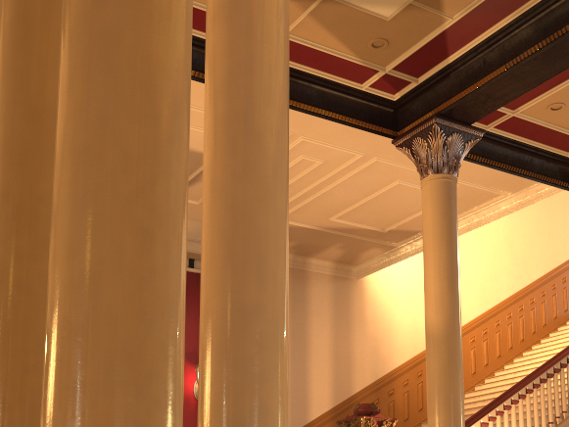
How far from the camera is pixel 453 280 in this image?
824 centimetres

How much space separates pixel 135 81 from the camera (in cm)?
225

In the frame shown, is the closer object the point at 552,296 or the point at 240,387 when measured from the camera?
the point at 240,387

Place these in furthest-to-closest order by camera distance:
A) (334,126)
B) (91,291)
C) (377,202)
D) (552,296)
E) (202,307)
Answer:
(552,296) → (377,202) → (334,126) → (202,307) → (91,291)

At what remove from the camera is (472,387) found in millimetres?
14927

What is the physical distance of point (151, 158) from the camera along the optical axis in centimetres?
219

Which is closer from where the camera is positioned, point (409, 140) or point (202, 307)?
point (202, 307)

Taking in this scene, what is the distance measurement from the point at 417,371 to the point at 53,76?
39.8 feet

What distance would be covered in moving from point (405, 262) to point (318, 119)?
6.00 metres

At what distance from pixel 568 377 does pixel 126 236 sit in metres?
9.75

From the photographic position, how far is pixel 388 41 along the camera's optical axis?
7979 mm

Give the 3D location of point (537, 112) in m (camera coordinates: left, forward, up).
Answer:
(-2.60, 9.19, 1.02)

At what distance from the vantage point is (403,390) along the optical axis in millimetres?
14095

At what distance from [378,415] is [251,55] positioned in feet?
19.6

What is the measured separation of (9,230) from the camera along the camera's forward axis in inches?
112

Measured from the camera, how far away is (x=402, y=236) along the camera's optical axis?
12961 millimetres

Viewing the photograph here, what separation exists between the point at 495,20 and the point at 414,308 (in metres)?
7.81

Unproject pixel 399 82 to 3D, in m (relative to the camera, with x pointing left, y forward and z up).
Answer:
(-1.09, 8.63, 1.22)

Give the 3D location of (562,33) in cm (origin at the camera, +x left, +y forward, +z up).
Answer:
(-225, 739, 143)

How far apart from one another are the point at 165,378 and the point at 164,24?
925 millimetres

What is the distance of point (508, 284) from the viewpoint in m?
16.2

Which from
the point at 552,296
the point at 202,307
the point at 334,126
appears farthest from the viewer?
the point at 552,296

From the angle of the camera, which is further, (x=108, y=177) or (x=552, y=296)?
(x=552, y=296)
